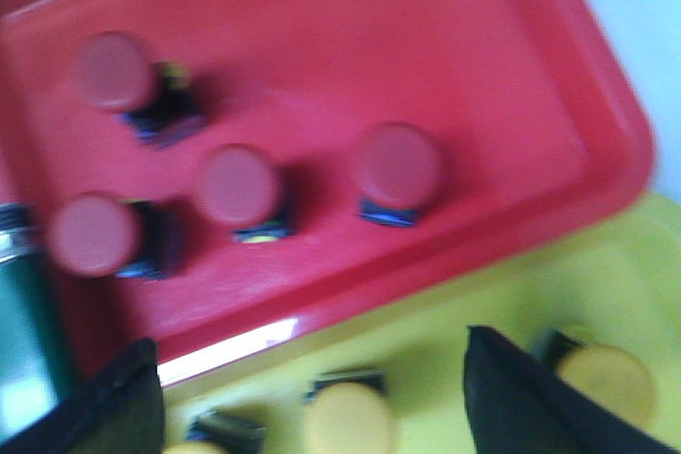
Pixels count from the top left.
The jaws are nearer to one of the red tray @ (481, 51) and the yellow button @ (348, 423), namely the yellow button.
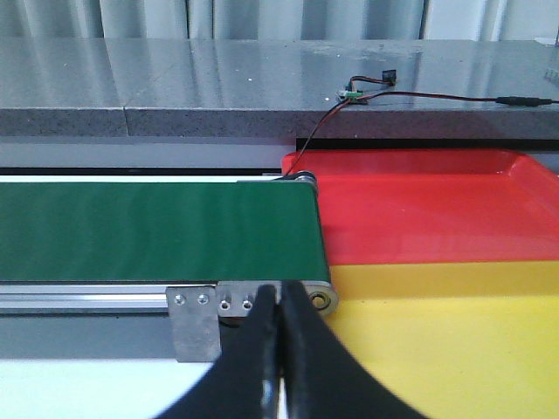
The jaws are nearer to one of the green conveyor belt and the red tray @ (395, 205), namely the green conveyor belt.
